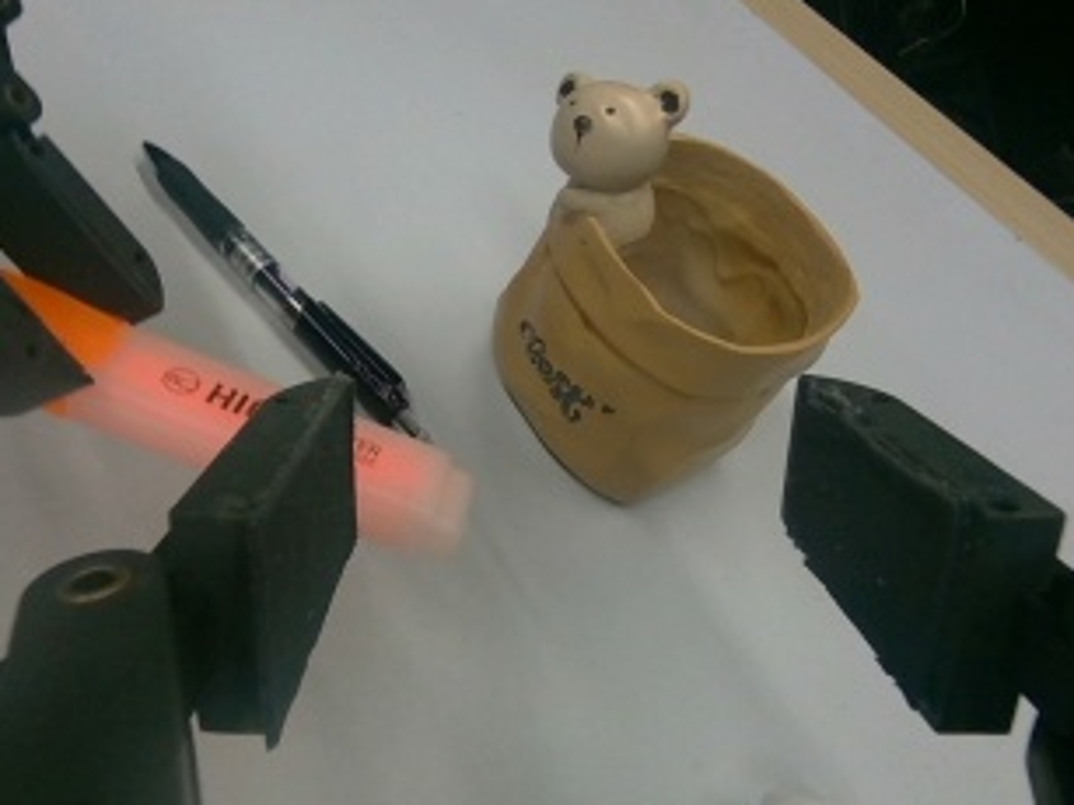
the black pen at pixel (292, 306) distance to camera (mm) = 232
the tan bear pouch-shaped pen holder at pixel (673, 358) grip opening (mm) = 68
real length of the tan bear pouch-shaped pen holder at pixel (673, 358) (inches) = 4
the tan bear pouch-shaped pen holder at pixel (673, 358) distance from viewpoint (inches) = 7
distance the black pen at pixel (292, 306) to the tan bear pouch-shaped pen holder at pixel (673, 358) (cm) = 12
